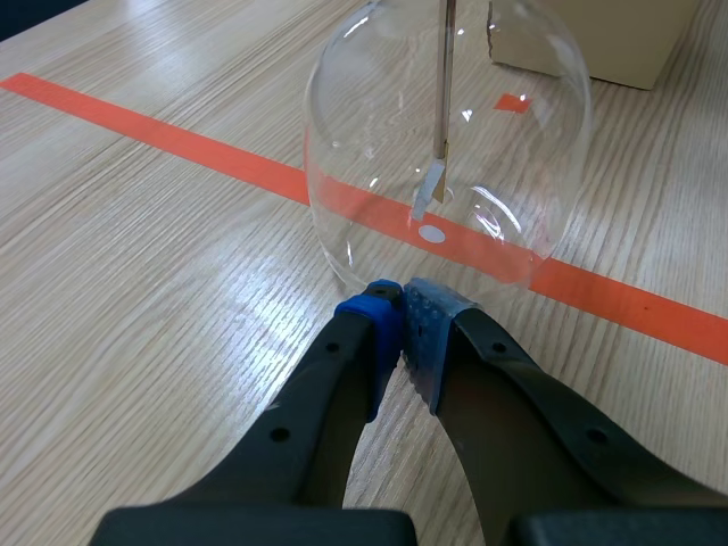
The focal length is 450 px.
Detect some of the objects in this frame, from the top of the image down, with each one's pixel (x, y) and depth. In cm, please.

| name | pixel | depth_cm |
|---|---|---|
| cardboard box | [626, 42] | 24.2 |
| orange tape strip | [510, 102] | 25.4 |
| orange tape strip | [702, 333] | 16.0 |

